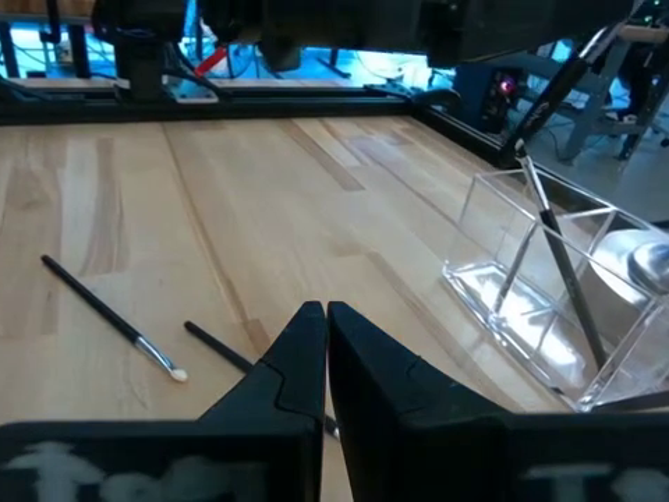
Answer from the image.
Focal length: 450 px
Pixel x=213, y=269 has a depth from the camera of 11.9 inches.
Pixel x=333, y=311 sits 3.9 inches from the camera.
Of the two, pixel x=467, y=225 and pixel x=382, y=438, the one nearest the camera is pixel x=382, y=438.
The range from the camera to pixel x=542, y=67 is 120.5 inches.
